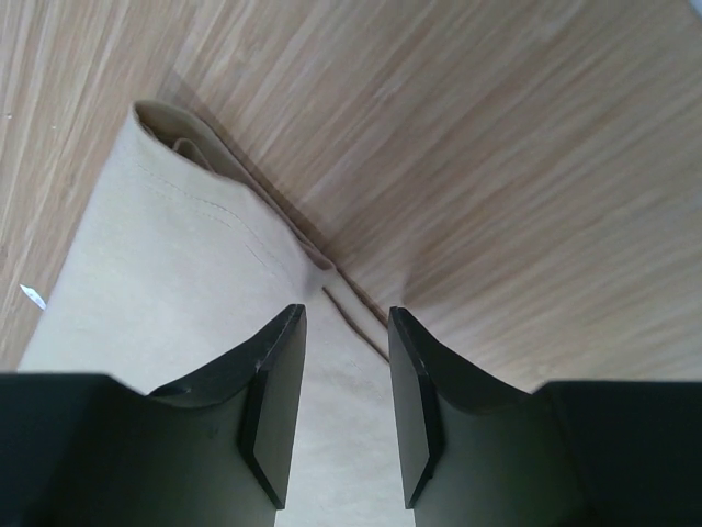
**Judging by depth only, is point (x=332, y=184) nearer to the viewer than point (x=215, y=362)? Return a boolean.**
false

**Less than 1.8 in between the lens and point (x=616, y=138)? Return a boolean.**
false

**Which is more close to camera, point (x=476, y=343) or point (x=637, y=309)?**
point (x=637, y=309)

